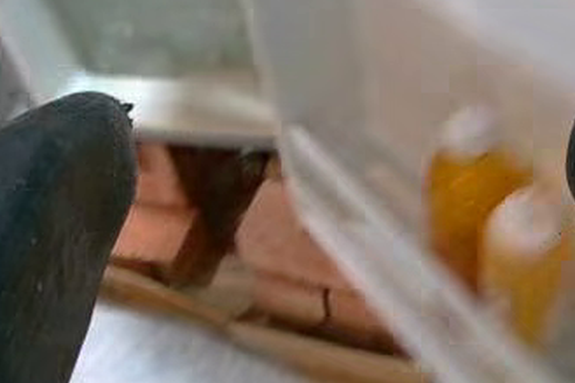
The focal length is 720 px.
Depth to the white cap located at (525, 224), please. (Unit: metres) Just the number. 0.434
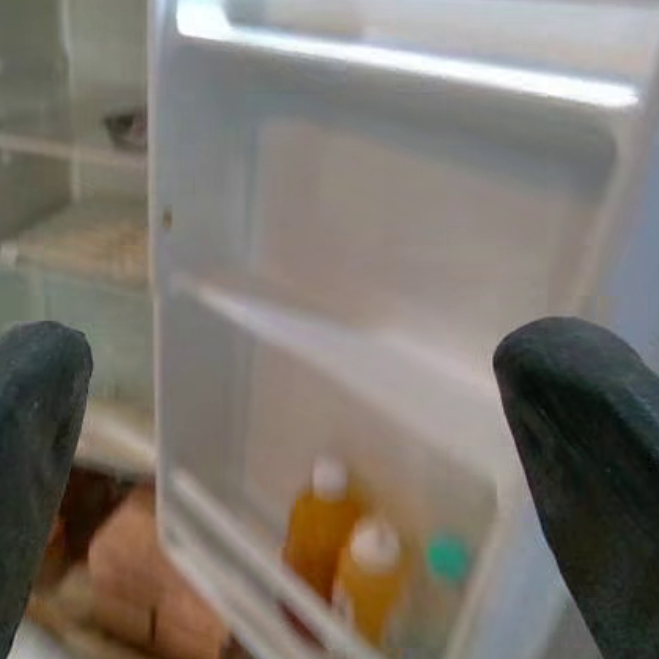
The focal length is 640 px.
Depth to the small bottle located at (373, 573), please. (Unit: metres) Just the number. 0.498
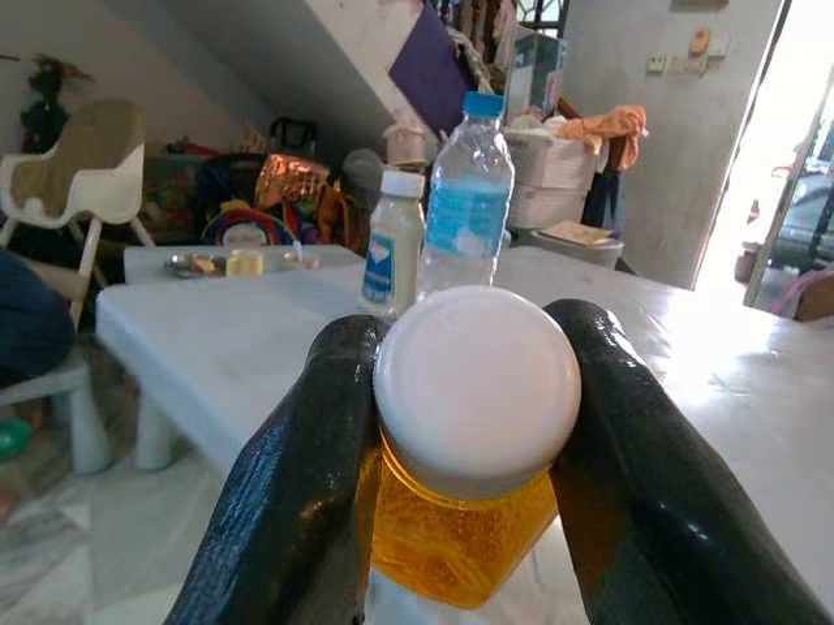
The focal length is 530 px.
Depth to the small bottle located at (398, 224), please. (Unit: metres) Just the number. 0.463
